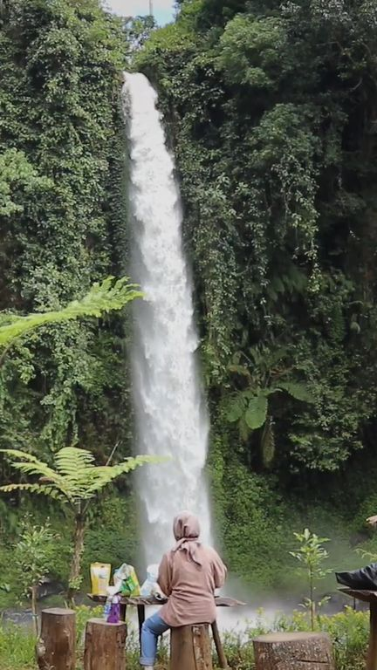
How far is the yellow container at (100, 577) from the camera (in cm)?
525.0
